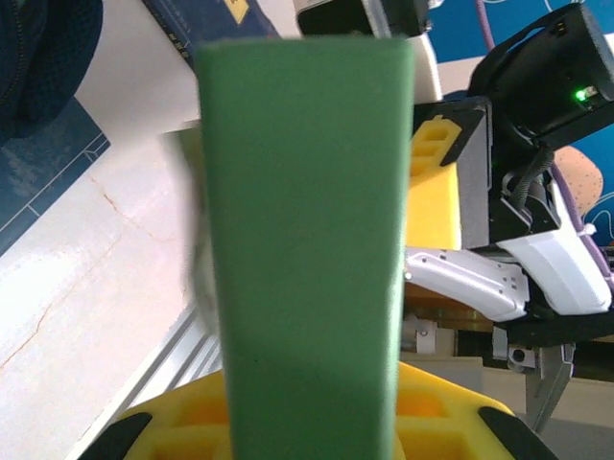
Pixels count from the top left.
Give the depth of the spot at pixel x=148, y=355 relative to the camera. Measure in inches. Number only. 11.5
Give me the depth of the spot at pixel x=479, y=181. Measure in inches. Number only. 6.1
Tell me how far into the scene the spot at pixel x=489, y=301 sits, measured from the camera. Measure in inches. Number only. 17.2
